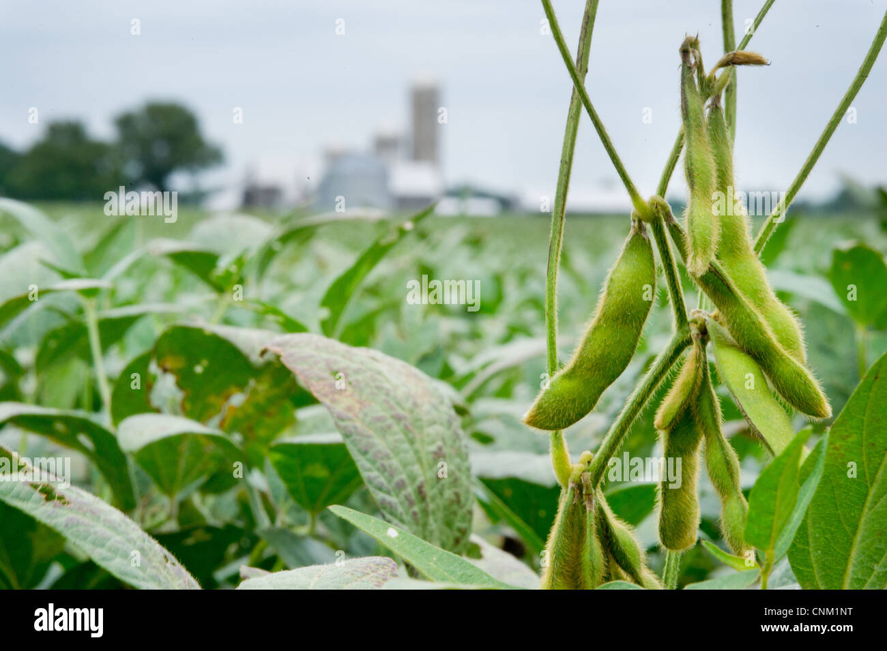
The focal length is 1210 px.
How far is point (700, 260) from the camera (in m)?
0.240
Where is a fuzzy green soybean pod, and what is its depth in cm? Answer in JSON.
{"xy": [742, 245], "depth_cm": 25.1}
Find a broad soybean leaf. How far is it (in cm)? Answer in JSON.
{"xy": [392, 433], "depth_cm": 29.9}
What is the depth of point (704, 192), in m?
0.243
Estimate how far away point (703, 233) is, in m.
0.241
